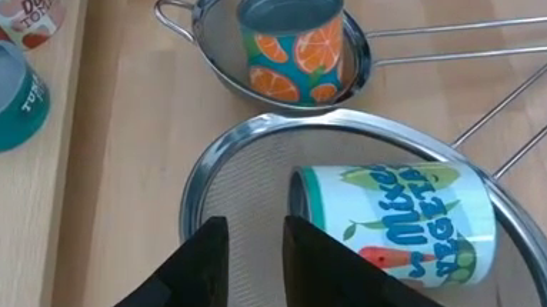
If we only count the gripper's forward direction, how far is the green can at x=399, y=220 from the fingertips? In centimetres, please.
9.4 cm
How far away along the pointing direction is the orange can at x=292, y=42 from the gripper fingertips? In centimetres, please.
17.5 cm
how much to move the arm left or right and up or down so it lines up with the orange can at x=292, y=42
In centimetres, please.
Right: 3.6 cm and up: 2.5 cm
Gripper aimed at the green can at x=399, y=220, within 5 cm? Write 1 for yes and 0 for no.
0
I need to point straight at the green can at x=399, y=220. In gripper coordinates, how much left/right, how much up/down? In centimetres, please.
Right: 7.7 cm and down: 4.7 cm
